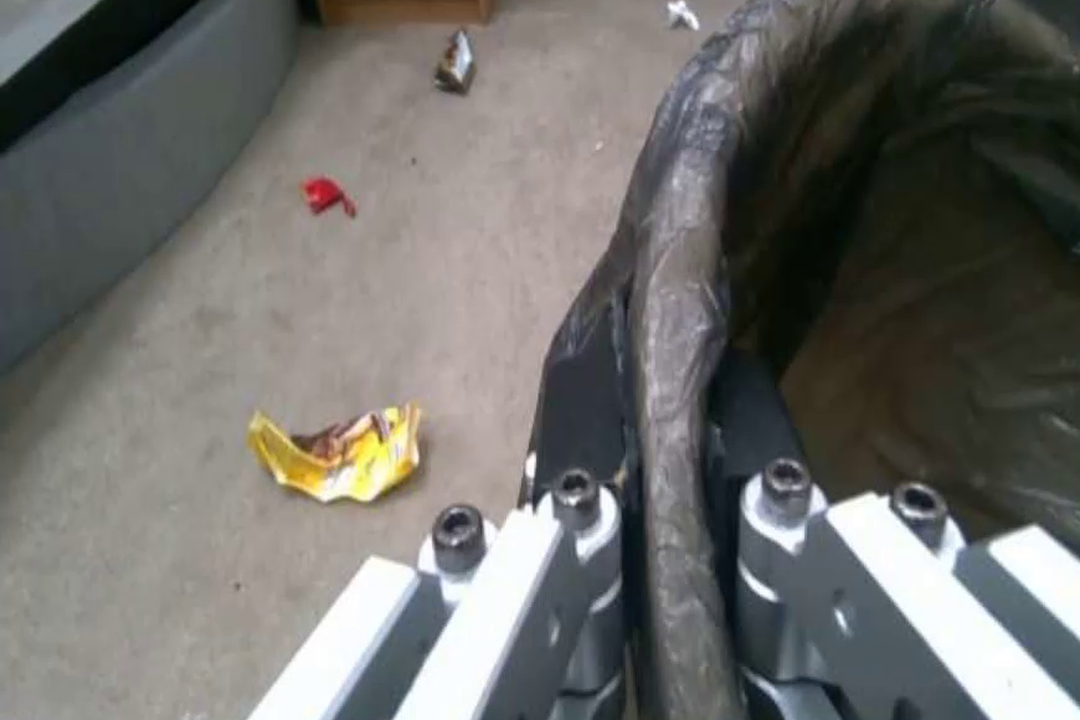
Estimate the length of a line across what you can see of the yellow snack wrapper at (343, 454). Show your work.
Real size ≈ 17.3 cm
Opposite edges: (258, 459), (417, 451)
Apparent size = √((417 - 258)² + (459 - 451)²) = 159 px
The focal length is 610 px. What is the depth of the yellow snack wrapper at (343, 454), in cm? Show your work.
Depth = focal length · real size / apparent size = 610 · 17.3 / 159 = 66.4 cm
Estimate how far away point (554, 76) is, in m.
1.331
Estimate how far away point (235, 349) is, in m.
0.788
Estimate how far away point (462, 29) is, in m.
1.413
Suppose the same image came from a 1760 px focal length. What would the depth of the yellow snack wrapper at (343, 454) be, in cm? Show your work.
Depth = focal length · real size / apparent size = 1760 · 17.3 / 159 = 191.5 cm
